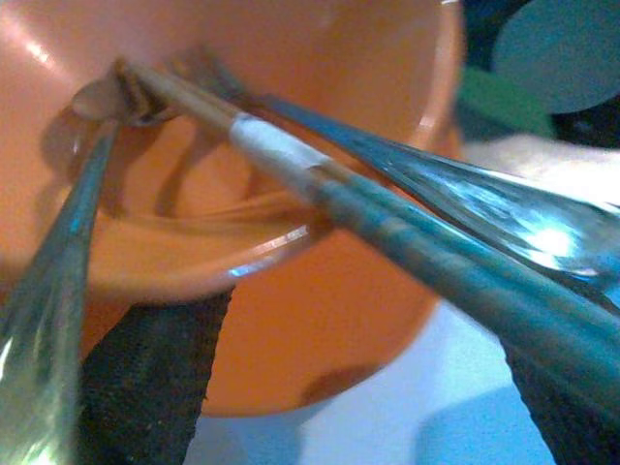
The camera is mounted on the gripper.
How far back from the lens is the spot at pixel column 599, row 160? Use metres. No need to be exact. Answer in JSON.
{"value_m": 0.19}
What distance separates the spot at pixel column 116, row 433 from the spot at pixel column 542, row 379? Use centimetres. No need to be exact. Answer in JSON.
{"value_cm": 7}
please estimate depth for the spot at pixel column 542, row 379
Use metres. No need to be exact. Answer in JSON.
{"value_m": 0.07}
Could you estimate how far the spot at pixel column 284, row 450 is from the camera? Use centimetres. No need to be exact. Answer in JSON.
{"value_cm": 12}
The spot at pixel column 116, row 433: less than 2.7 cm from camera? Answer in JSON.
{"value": false}
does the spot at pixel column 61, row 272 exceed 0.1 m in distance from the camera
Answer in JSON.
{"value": false}
